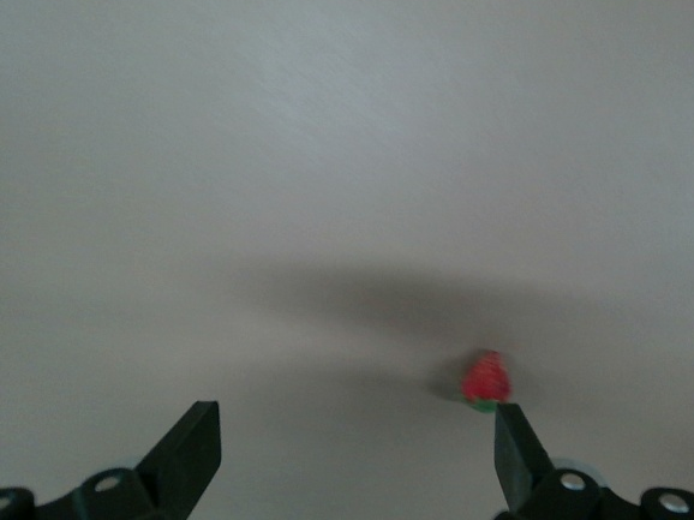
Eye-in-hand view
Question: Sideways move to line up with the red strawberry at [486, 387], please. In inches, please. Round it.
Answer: right 3 in

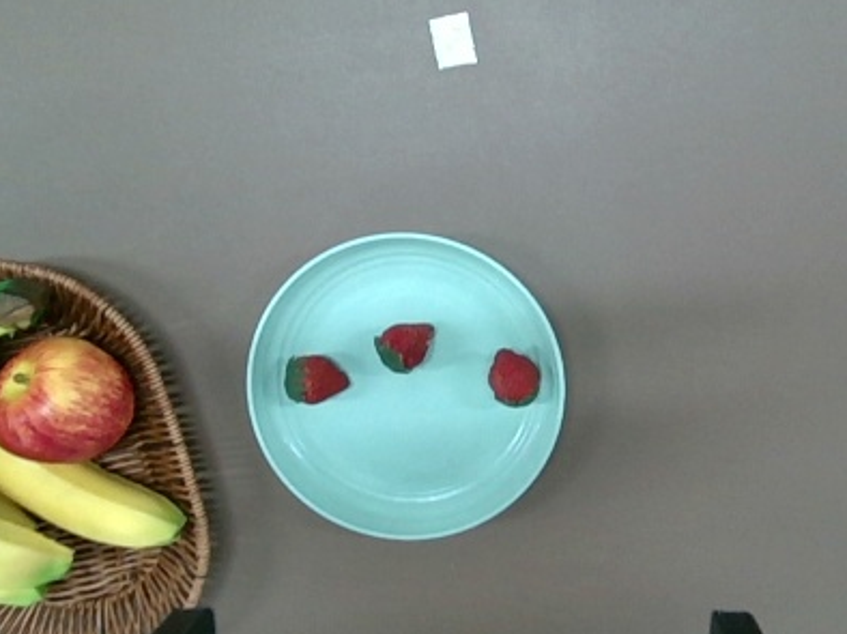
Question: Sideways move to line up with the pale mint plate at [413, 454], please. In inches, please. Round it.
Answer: left 2 in

